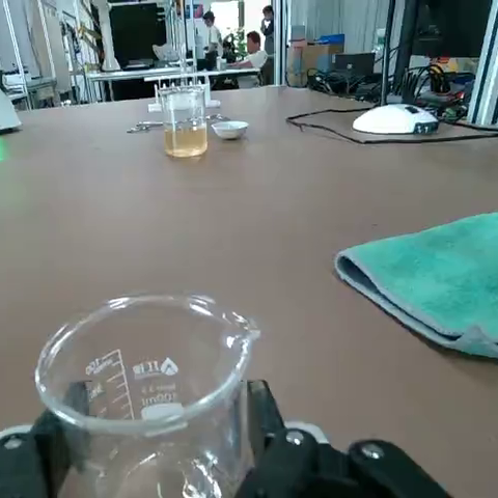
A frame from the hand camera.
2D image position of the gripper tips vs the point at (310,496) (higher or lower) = higher
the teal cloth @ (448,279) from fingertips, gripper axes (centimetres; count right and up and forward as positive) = 16.3, 2.8, 8.7
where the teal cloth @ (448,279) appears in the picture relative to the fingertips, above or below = above
